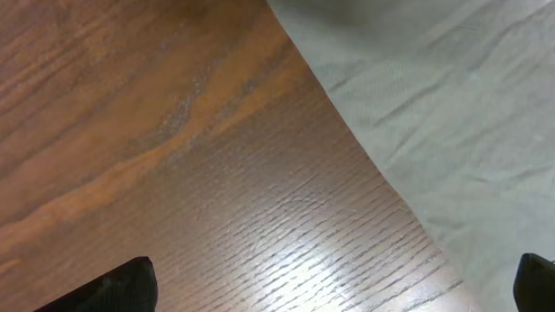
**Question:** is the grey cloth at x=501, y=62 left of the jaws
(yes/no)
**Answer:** No.

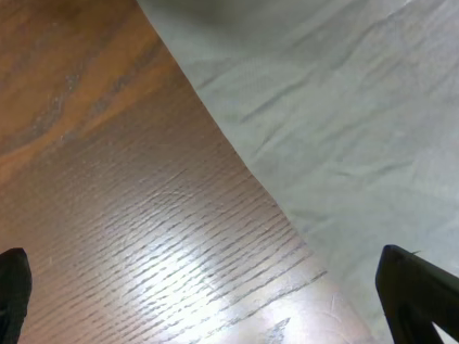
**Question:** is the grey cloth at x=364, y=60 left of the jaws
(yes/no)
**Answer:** No.

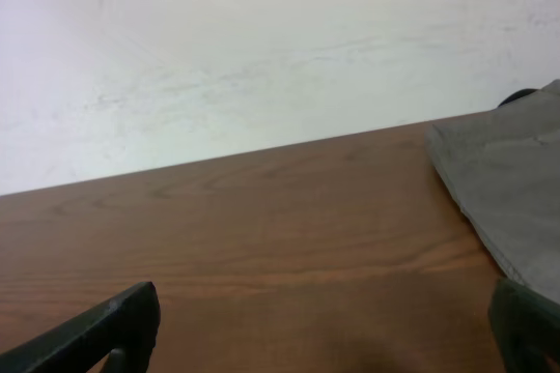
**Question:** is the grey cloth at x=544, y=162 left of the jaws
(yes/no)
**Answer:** No.

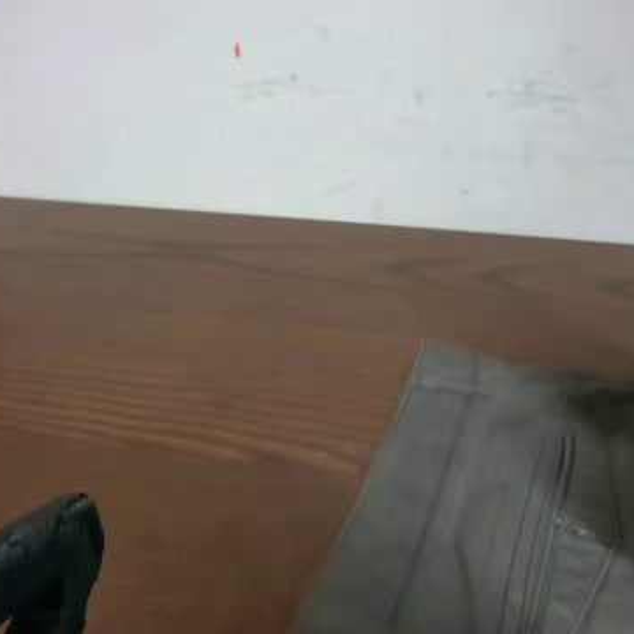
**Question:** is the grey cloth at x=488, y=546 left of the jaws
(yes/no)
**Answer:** No.

